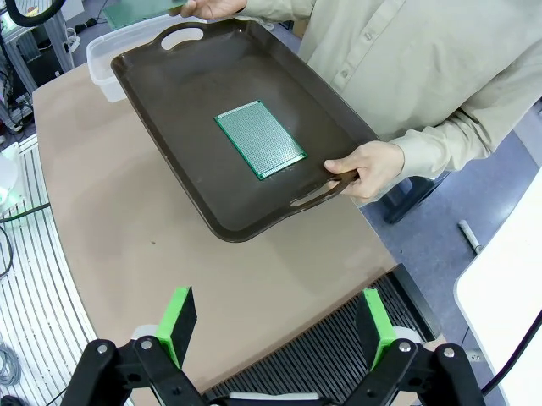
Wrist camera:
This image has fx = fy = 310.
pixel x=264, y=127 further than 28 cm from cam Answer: yep
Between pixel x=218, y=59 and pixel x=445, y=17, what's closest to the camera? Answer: pixel x=445, y=17
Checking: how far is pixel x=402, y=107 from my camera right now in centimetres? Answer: 49.7 cm
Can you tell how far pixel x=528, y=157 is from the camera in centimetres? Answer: 217.8 cm
